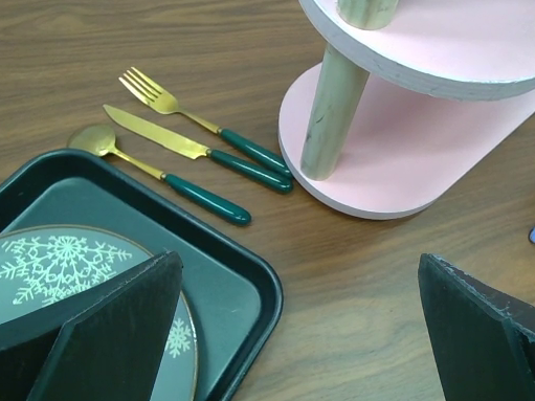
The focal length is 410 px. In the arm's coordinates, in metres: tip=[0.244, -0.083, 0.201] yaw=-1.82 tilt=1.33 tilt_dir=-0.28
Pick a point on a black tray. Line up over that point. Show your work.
Black tray: at (230, 285)
Where the gripper would land: (278, 340)
Error right in the image ≈ -0.040 m
Error up in the image ≈ 0.041 m
Image right, in the arm's axes = (cos(yaw), sin(yaw)) = (cos(-1.82), sin(-1.82)) = (-0.247, -0.969)
Image up, in the arm's axes = (-sin(yaw), cos(yaw)) = (0.969, -0.247)
Move = error right × image right + error up × image up = -0.040 × (-0.247, -0.969) + 0.041 × (0.969, -0.247) = (0.050, 0.029) m
New position = tip + move = (0.244, -0.083) + (0.050, 0.029) = (0.294, -0.054) m
Distance to move = √(0.050² + 0.029²) = 0.058 m
Lined up before the move (within 0.02 m)? 0.058 ≥ 0.02, so no
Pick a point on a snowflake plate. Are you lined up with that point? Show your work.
Snowflake plate: at (65, 263)
Where the gripper would land: (278, 340)
Error right in the image ≈ -0.162 m
Error up in the image ≈ 0.050 m
Image right, in the arm's axes = (cos(yaw), sin(yaw)) = (cos(-1.82), sin(-1.82)) = (-0.247, -0.969)
Image up, in the arm's axes = (-sin(yaw), cos(yaw)) = (0.969, -0.247)
Move = error right × image right + error up × image up = -0.162 × (-0.247, -0.969) + 0.050 × (0.969, -0.247) = (0.088, 0.145) m
New position = tip + move = (0.244, -0.083) + (0.088, 0.145) = (0.332, 0.062) m
Distance to move = √(0.088² + 0.145²) = 0.170 m
Lined up (within 0.02 m)? 0.170 ≥ 0.02, so no
